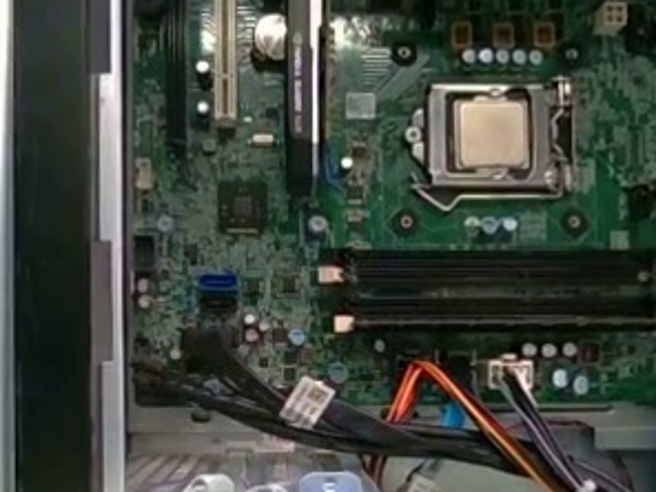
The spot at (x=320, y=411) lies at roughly 12.2 inches from the camera.
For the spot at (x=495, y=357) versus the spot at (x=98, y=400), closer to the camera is the spot at (x=98, y=400).
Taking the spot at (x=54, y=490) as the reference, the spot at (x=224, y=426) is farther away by 6.6 inches.
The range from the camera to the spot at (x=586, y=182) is 15.8 inches.
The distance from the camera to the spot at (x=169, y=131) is 15.3 inches.
